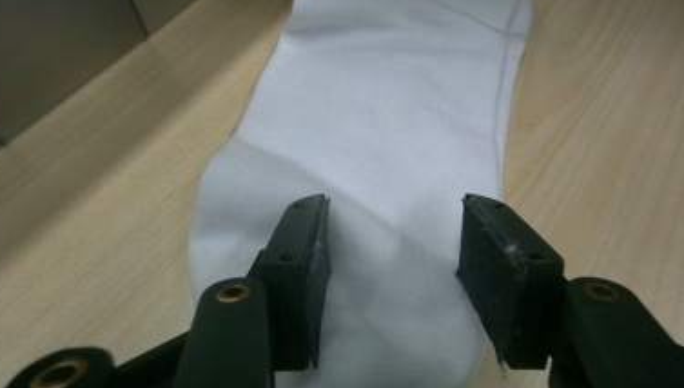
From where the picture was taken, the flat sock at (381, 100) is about 14 cm away.
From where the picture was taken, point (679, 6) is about 18 cm away.
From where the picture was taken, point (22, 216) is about 12 cm away.
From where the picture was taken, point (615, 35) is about 16 cm away.
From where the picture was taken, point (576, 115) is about 14 cm away.
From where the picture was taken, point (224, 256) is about 10 cm away.
